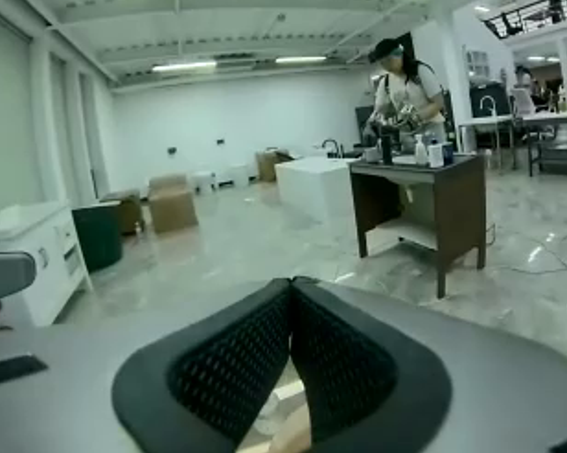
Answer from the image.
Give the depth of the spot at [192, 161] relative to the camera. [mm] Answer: 5150 mm from the camera.
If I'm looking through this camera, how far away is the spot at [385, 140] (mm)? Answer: Roughly 1526 mm.
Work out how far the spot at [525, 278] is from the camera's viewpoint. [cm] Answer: Around 136.7 cm.
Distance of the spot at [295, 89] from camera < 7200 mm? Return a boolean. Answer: true
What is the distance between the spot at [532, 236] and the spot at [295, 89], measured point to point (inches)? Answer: roughly 183.0 in
